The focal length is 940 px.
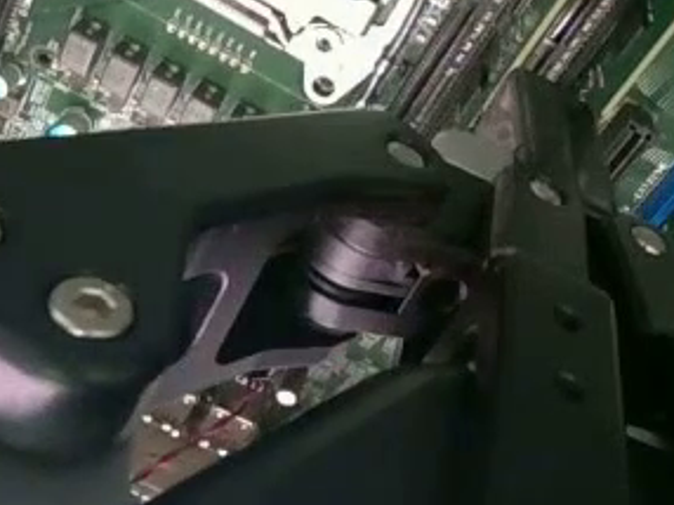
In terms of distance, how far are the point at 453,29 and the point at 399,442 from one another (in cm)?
15.0

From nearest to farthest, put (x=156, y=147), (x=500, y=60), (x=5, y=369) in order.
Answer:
(x=5, y=369), (x=156, y=147), (x=500, y=60)

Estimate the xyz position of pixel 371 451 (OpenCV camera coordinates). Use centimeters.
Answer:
(0.3, 1.6, 7.7)

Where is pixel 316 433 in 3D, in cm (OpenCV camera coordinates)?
(-0.1, 1.4, 7.7)

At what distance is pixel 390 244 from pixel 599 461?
0.043 meters

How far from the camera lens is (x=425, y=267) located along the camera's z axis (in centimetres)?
11.2

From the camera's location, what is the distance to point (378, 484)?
0.244ft

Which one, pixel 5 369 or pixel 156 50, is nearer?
pixel 5 369

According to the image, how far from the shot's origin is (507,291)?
9.2cm

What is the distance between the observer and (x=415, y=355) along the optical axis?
111 millimetres

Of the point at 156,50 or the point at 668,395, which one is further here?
the point at 156,50

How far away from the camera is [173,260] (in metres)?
0.083

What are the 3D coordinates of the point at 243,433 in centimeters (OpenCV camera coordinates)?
(-2.6, 5.1, 28.0)

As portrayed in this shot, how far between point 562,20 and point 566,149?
77 millimetres

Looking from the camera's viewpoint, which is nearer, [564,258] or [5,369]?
[5,369]

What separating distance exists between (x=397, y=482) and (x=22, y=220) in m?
0.037

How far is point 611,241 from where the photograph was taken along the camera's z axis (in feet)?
0.406

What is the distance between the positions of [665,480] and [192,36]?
0.560 ft

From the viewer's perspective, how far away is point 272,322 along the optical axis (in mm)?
106

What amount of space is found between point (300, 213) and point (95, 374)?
0.115 feet

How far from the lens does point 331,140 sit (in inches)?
4.37

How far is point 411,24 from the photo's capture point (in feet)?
0.694

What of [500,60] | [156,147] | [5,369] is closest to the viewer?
[5,369]
